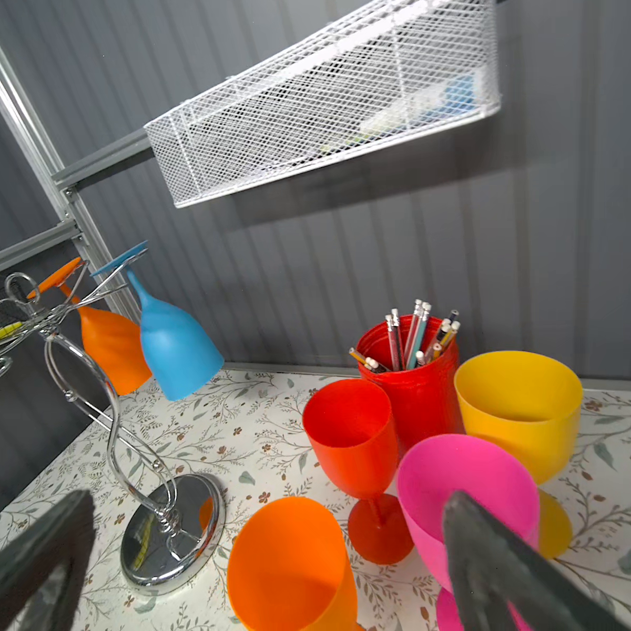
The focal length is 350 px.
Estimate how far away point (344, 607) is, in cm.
22.0
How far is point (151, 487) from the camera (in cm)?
57.4
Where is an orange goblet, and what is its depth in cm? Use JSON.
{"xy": [347, 413], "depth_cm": 36.9}
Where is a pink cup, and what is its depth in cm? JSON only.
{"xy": [449, 463], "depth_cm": 27.3}
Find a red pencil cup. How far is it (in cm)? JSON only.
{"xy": [421, 388], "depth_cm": 36.6}
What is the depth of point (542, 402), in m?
0.31
